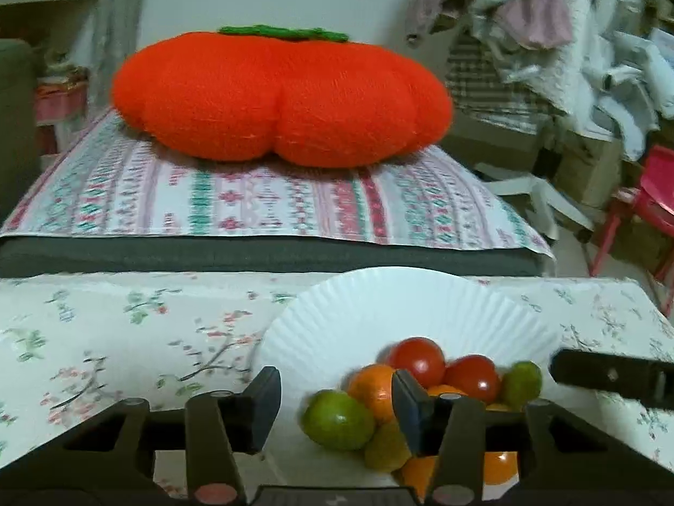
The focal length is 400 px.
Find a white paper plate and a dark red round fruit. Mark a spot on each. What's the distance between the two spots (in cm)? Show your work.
White paper plate: pixel (340, 325), depth ≈ 25.8 cm
Dark red round fruit: pixel (417, 355), depth ≈ 23.1 cm
Offset in the image plane ≈ 4.8 cm
Depth offset = 25.8 - 23.1 = 2.7 cm
Distance = sqrt(offset in the image plane^2 + depth offset^2) = sqrt(4.8^2 + 2.7^2) = 5.5 cm
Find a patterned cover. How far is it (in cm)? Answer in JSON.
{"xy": [118, 182], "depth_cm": 29.9}
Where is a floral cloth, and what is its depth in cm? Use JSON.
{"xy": [16, 362], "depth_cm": 19.2}
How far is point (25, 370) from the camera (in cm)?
19.2
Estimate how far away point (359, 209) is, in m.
0.346
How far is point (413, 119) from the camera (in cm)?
33.1
